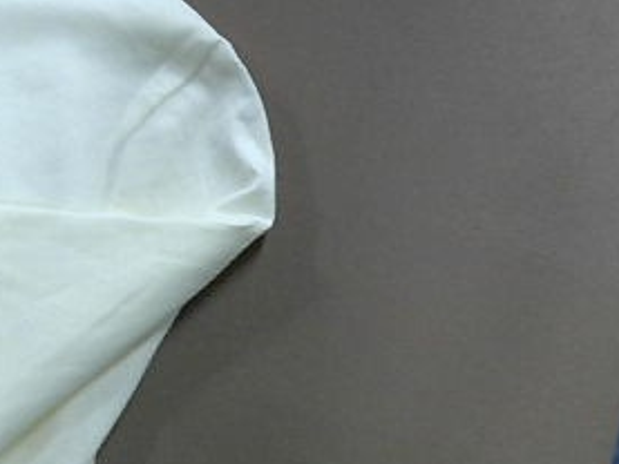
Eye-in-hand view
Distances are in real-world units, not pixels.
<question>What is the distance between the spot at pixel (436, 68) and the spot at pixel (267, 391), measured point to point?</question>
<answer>Somewhere around 13.8 cm.</answer>
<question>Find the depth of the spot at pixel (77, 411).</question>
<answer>It's 38.2 cm away.</answer>
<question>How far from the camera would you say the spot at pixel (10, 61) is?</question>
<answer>Estimated at 40.7 cm.</answer>
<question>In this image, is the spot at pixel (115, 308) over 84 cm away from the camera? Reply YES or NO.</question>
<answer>NO</answer>
